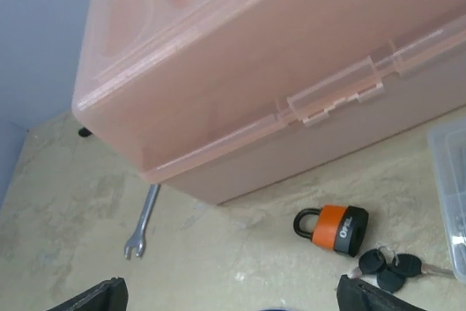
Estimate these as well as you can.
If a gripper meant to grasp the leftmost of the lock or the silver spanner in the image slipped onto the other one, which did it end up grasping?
the lock

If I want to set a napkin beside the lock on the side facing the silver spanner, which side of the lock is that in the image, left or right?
left

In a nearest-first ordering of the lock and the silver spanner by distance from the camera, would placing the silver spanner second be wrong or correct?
correct

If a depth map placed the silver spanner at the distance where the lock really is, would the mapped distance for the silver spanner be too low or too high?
too low

